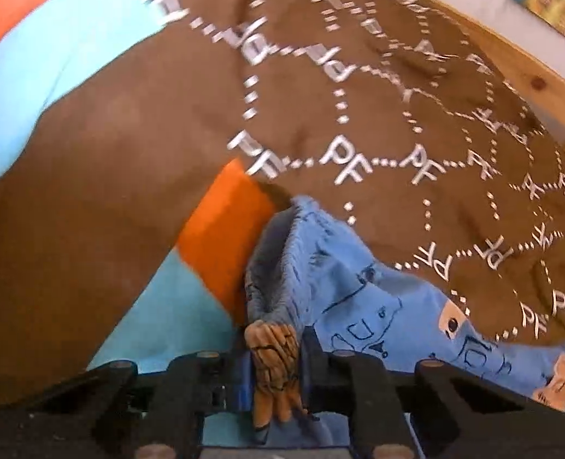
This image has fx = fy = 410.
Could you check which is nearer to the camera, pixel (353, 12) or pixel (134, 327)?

I'd say pixel (134, 327).

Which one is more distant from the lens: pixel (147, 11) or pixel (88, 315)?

Pixel (147, 11) sits farther back.

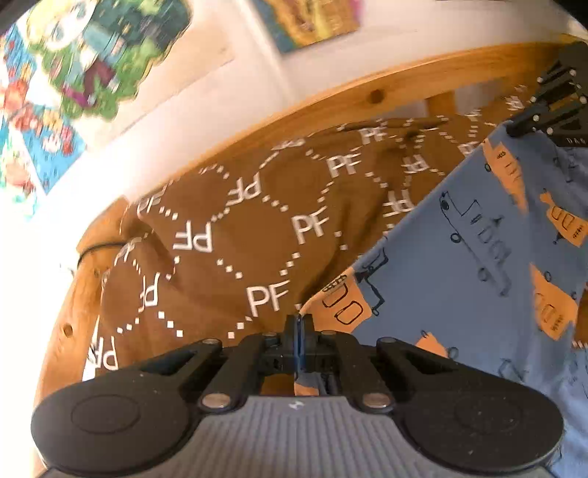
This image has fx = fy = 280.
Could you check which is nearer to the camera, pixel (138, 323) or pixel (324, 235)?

I'd say pixel (138, 323).

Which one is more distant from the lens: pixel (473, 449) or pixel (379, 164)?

Pixel (379, 164) sits farther back.

